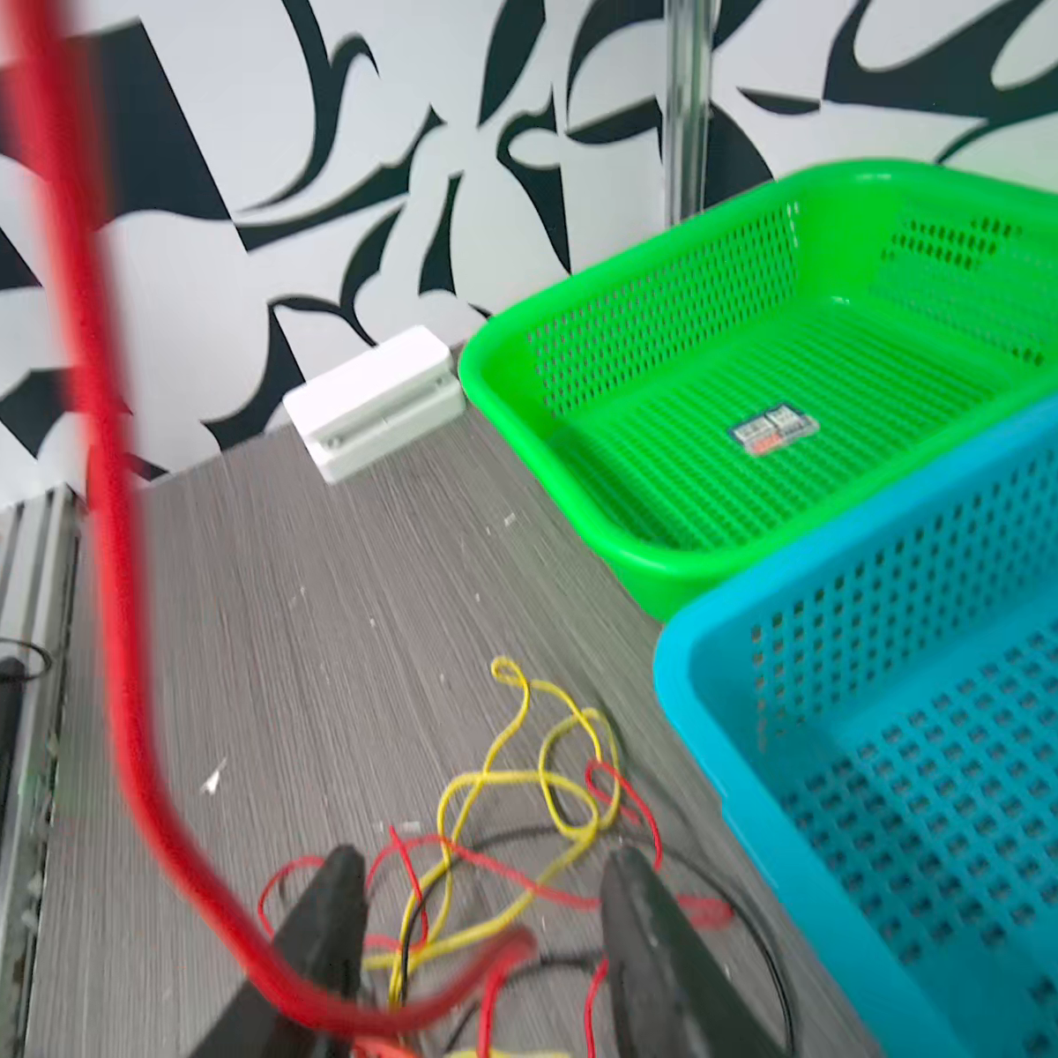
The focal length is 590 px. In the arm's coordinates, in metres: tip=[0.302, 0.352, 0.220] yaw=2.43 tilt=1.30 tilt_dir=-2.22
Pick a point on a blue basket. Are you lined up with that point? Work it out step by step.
Blue basket: at (1021, 714)
Spot straight below the gripper: below the image
Error right in the image ≈ 0.205 m
Error up in the image ≈ 0.112 m
Image right, in the arm's axes = (cos(yaw), sin(yaw)) = (cos(2.43), sin(2.43)) = (-0.757, 0.653)
Image up, in the arm's axes = (-sin(yaw), cos(yaw)) = (-0.653, -0.757)
Move = error right × image right + error up × image up = 0.205 × (-0.757, 0.653) + 0.112 × (-0.653, -0.757) = (-0.228, 0.049) m
Target = tip + move = (0.302, 0.352) + (-0.228, 0.049) = (0.074, 0.401) m
Length of the move = √((-0.228)² + 0.049²) = 0.233 m
Lined up (within 0.02 m)? 0.233 ≥ 0.02, so no
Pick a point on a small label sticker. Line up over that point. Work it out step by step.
Small label sticker: at (786, 424)
Spot straight below the gripper: below the image
Error right in the image ≈ 0.172 m
Error up in the image ≈ 0.323 m
Image right, in the arm's axes = (cos(yaw), sin(yaw)) = (cos(2.43), sin(2.43)) = (-0.757, 0.653)
Image up, in the arm's axes = (-sin(yaw), cos(yaw)) = (-0.653, -0.757)
Move = error right × image right + error up × image up = 0.172 × (-0.757, 0.653) + 0.323 × (-0.653, -0.757) = (-0.341, -0.132) m
Target = tip + move = (0.302, 0.352) + (-0.341, -0.132) = (-0.039, 0.220) m
Length of the move = √((-0.341)² + (-0.132)²) = 0.366 m
Lined up before moving (within 0.02 m)? 0.366 ≥ 0.02, so no
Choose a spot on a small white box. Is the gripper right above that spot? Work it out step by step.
Small white box: at (386, 398)
Spot straight below the gripper: below the image
Error right in the image ≈ -0.118 m
Error up in the image ≈ 0.383 m
Image right, in the arm's axes = (cos(yaw), sin(yaw)) = (cos(2.43), sin(2.43)) = (-0.757, 0.653)
Image up, in the arm's axes = (-sin(yaw), cos(yaw)) = (-0.653, -0.757)
Move = error right × image right + error up × image up = -0.118 × (-0.757, 0.653) + 0.383 × (-0.653, -0.757) = (-0.161, -0.367) m
Target = tip + move = (0.302, 0.352) + (-0.161, -0.367) = (0.141, -0.015) m
Length of the move = √((-0.161)² + (-0.367)²) = 0.401 m
Lined up (within 0.02 m)? 0.401 ≥ 0.02, so no
